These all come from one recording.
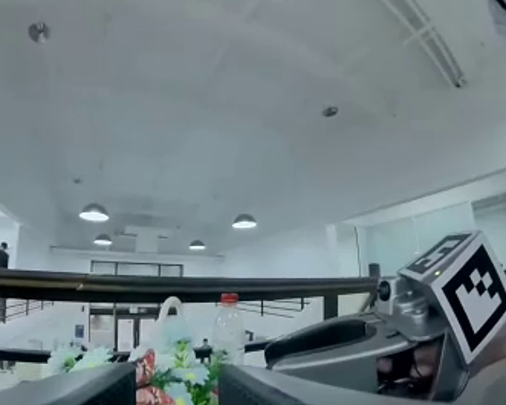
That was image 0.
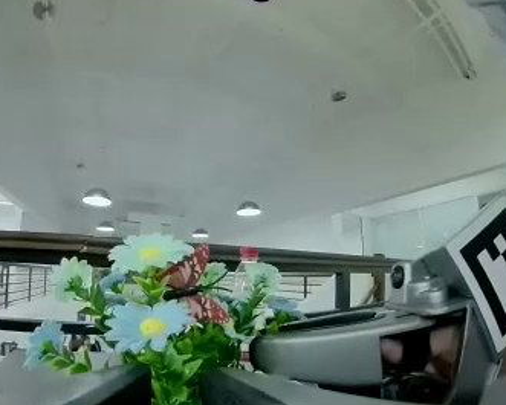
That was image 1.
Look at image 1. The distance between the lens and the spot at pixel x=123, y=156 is 4.39 m.
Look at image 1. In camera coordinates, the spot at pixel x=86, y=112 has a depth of 3.11 m.
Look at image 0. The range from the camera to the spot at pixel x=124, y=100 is 2.97 m.
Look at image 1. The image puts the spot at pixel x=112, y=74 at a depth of 2.70 m.
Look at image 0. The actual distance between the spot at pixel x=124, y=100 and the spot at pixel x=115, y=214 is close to 4.13 m.
